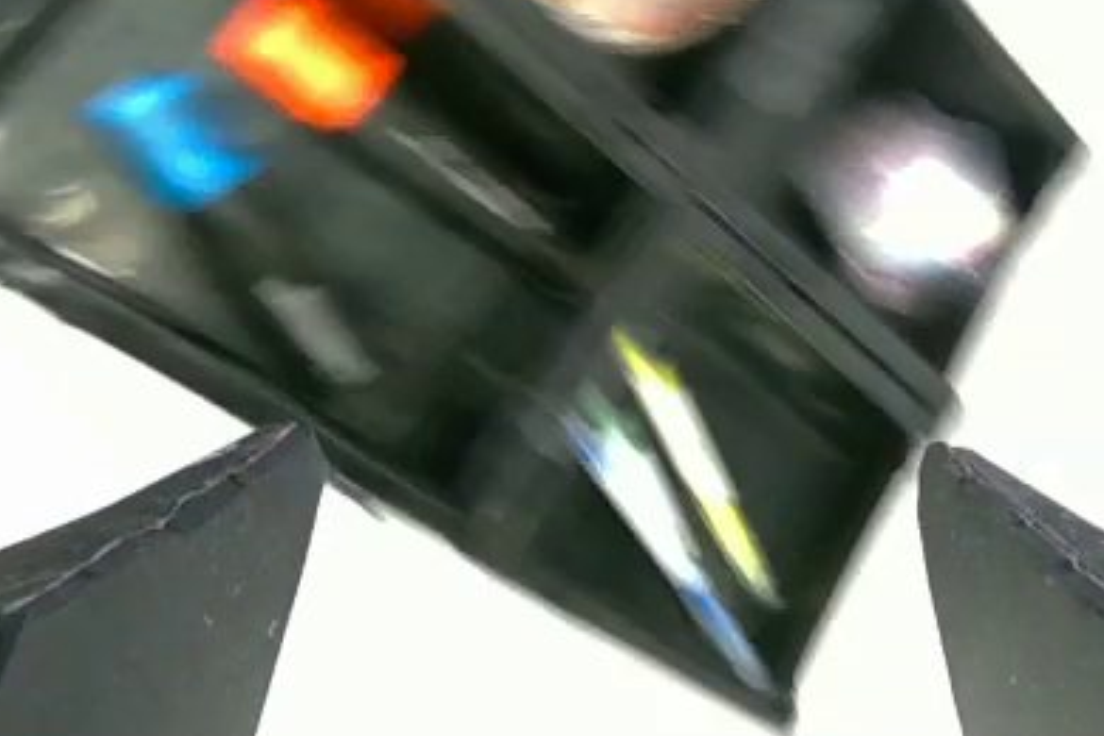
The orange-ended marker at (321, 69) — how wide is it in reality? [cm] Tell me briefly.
Maybe 4.7 cm.
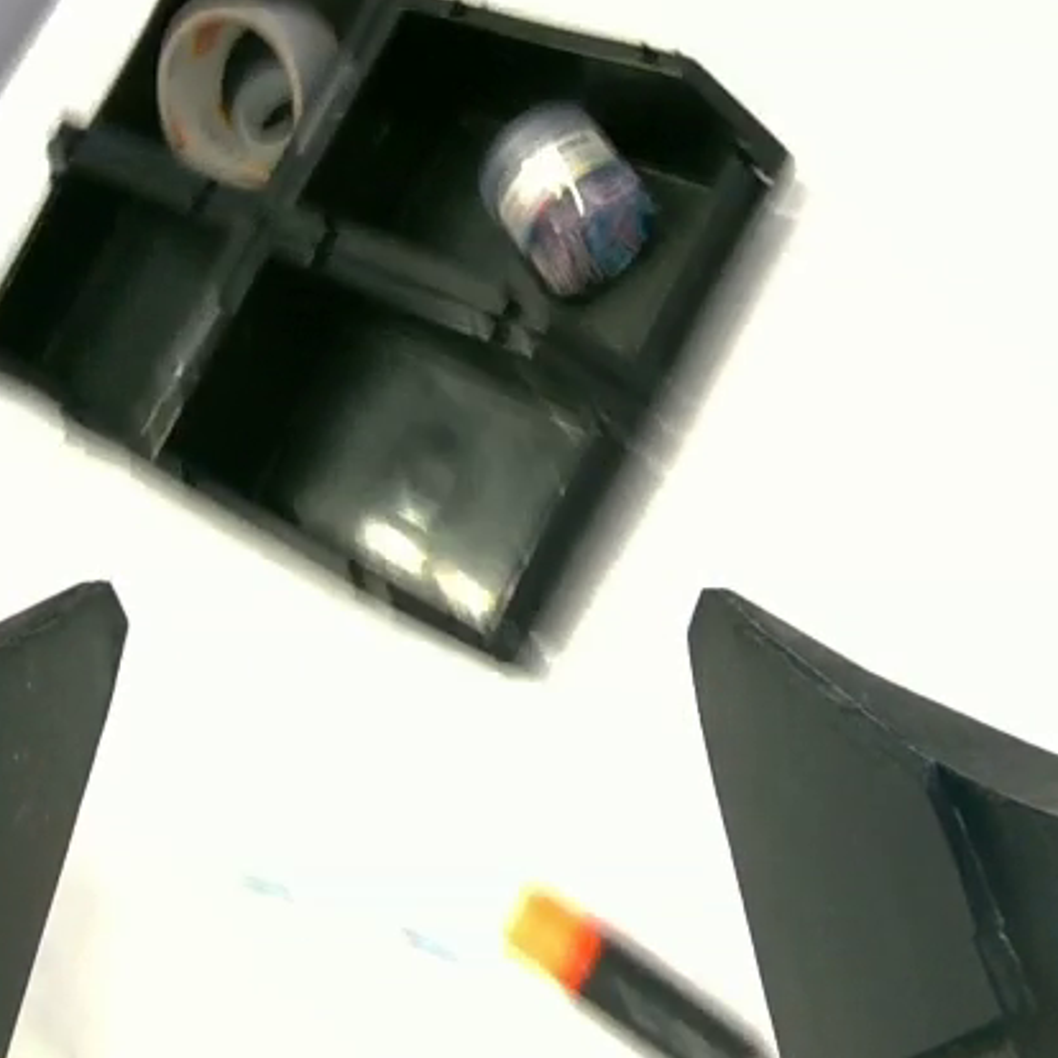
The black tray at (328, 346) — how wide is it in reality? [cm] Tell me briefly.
Maybe 23.7 cm.
